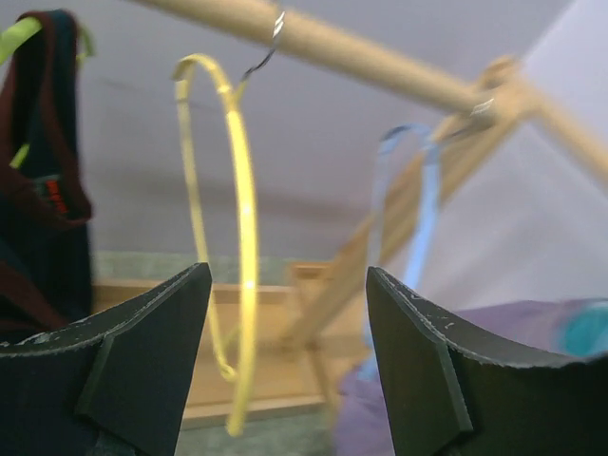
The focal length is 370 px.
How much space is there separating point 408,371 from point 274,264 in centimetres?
79.3

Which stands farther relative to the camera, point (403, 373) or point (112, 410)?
point (403, 373)

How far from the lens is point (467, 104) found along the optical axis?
33.9 centimetres

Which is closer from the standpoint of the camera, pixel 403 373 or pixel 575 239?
pixel 403 373

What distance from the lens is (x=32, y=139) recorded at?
0.302 meters

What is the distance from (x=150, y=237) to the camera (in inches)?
28.68

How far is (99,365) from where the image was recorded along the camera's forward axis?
71 mm

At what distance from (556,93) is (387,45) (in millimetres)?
296

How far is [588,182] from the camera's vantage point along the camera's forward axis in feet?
1.802

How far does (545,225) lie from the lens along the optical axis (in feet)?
1.963

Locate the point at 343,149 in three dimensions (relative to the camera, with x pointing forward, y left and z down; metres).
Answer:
(0.700, -0.077, -0.152)

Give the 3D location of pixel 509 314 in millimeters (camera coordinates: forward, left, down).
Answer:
(543, -305, 124)

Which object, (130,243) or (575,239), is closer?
(575,239)

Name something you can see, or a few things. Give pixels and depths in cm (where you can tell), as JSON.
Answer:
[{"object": "yellow hanger", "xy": [248, 247]}, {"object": "light-blue hanger", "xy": [423, 228]}, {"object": "wooden rail", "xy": [380, 64], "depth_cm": 28.8}]

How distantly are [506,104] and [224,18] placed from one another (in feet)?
0.899

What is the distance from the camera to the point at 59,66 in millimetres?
295

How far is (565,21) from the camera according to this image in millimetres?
596

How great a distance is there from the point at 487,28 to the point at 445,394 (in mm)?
687
